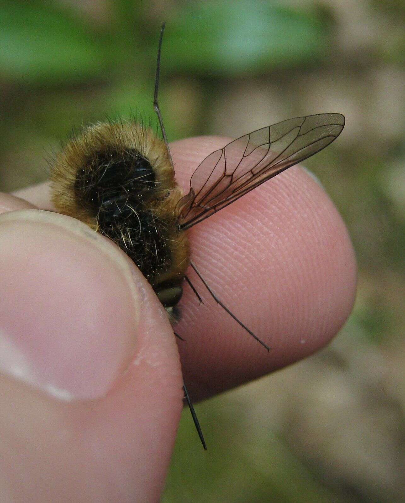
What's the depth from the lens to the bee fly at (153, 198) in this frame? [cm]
It's about 4.9 centimeters away.
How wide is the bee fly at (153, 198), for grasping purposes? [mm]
That'd be about 18 millimeters.
